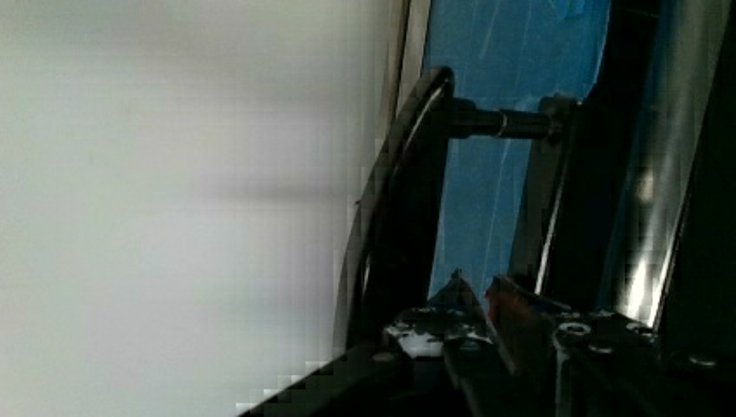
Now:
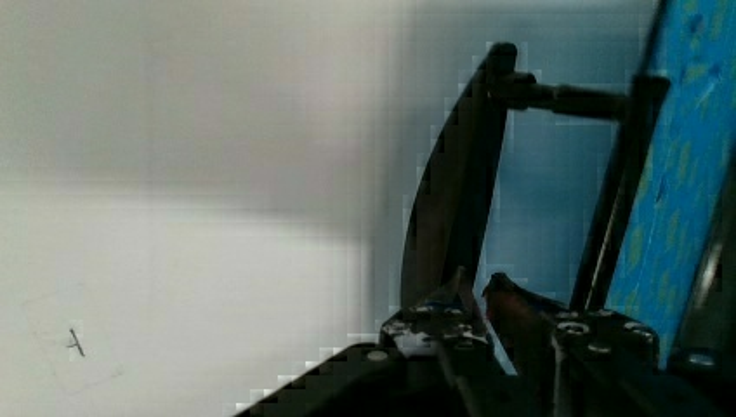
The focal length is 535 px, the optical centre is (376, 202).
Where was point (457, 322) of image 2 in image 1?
on the gripper
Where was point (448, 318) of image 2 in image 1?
on the gripper
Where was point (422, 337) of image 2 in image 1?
on the gripper
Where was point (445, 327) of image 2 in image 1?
on the gripper
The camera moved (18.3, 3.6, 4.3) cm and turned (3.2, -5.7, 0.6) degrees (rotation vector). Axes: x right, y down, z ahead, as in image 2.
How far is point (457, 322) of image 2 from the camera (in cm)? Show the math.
In image 1: it moves with the camera, so can't triangulate
Depth ~ 12.6 cm
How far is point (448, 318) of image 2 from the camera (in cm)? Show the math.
In image 1: it moves with the camera, so can't triangulate
Depth ~ 12.9 cm
